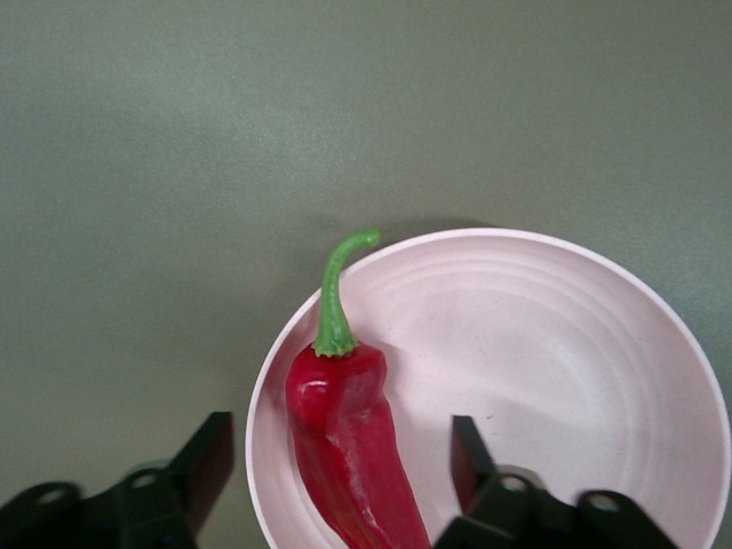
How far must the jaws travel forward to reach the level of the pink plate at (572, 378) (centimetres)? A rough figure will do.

4

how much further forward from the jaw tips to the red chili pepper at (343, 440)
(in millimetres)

8

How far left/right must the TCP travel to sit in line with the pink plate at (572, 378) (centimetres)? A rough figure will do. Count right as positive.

10

